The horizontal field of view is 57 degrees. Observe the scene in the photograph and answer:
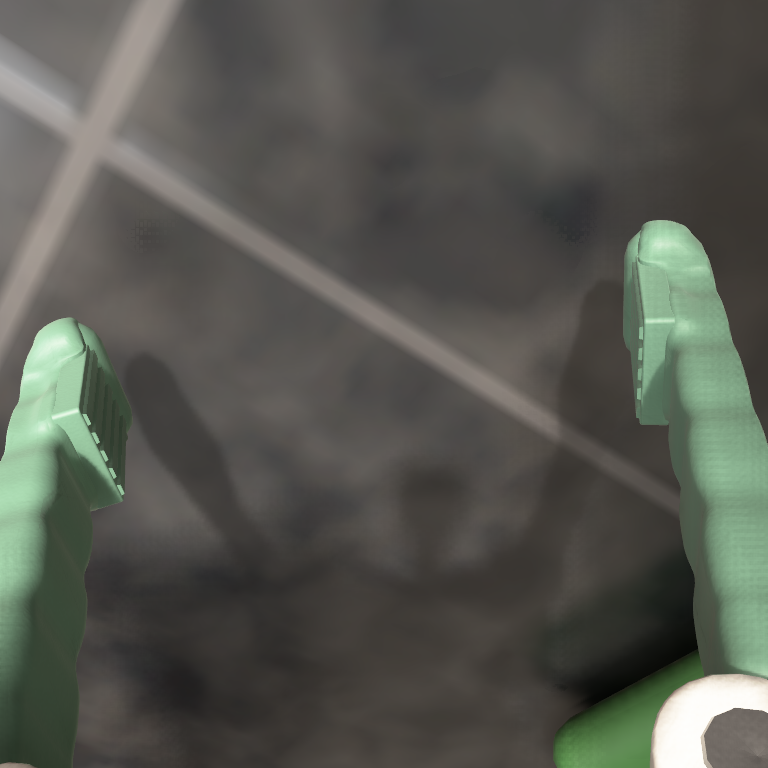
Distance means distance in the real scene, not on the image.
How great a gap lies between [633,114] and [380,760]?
298 mm

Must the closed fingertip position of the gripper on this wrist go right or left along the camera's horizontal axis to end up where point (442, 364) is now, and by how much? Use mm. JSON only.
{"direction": "right", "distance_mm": 23}

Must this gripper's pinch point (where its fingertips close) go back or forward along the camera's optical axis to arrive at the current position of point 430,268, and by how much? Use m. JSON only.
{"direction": "forward", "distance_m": 0.025}

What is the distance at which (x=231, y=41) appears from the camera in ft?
0.554

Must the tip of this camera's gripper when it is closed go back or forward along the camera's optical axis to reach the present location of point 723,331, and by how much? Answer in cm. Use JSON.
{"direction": "back", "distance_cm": 4.7}

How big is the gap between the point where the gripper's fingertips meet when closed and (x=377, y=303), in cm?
3.2

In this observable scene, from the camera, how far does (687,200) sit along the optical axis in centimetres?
19.3

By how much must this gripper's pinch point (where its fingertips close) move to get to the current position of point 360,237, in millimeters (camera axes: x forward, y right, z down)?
(20, -2, -27)

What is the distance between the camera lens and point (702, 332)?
130 millimetres

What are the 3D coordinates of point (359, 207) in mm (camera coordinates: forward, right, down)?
(191, -7, -48)

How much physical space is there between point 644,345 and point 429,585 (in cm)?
16.3

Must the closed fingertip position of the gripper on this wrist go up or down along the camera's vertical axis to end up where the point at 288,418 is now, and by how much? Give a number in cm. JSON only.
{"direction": "down", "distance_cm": 2.5}

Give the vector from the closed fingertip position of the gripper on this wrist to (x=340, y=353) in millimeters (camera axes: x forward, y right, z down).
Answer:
(39, -8, 5)

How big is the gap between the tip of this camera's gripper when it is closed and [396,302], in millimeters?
33

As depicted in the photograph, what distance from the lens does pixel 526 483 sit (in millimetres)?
246

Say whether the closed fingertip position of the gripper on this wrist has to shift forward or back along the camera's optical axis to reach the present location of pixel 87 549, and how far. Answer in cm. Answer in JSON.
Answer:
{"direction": "back", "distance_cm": 4.2}

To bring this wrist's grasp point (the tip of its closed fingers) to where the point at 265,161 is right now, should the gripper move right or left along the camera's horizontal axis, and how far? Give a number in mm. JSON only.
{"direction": "left", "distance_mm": 26}

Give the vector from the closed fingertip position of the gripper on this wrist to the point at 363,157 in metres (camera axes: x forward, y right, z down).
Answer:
(0.008, 0.000, -0.045)

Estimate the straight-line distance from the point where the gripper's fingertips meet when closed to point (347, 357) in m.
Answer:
0.041
